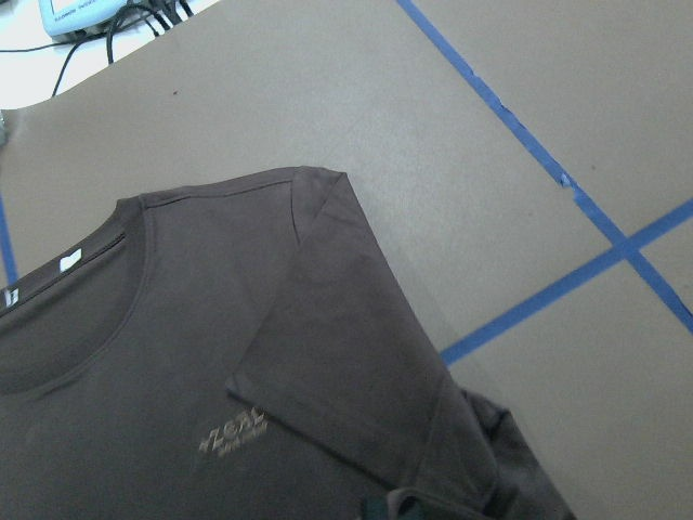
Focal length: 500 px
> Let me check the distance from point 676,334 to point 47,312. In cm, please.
It comes to 43.7 cm.
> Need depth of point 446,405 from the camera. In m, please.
0.296 m.
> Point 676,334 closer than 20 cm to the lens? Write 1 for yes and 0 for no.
0
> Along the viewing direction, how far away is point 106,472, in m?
0.329 m, roughly.
